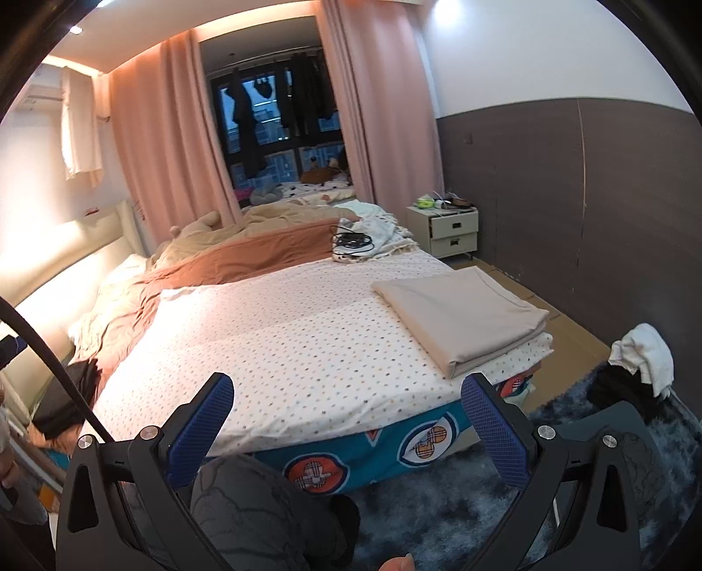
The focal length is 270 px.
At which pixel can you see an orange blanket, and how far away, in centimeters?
[245,257], 134.6 centimeters

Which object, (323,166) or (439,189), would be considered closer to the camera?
(439,189)

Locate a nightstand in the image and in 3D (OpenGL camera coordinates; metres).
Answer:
[452,231], at (0.779, 0.507, -1.868)

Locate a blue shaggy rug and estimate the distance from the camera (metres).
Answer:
(438, 518), 0.550 metres

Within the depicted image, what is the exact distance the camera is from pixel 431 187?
214.6 centimetres

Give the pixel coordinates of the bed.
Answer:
(280,334)

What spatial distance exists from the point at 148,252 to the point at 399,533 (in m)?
2.451

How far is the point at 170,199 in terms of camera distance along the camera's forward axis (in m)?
1.745

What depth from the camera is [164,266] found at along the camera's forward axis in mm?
1423

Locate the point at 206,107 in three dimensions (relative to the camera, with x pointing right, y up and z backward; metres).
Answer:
(-1.012, 1.397, -1.434)

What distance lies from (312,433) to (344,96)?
6.826ft

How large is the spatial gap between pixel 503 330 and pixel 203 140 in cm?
211.0

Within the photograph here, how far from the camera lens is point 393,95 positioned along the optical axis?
1702 mm

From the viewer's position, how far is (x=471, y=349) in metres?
0.518

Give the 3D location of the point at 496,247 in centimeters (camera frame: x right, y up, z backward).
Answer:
(103.0, 35.8, -165.1)

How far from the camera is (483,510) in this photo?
1.750 feet

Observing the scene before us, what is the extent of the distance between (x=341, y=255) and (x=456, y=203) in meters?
1.180

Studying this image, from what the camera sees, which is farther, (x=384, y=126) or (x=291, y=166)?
(x=291, y=166)

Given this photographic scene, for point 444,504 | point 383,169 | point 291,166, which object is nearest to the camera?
point 444,504

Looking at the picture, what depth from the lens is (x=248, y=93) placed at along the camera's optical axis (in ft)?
6.445

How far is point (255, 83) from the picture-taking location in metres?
1.923
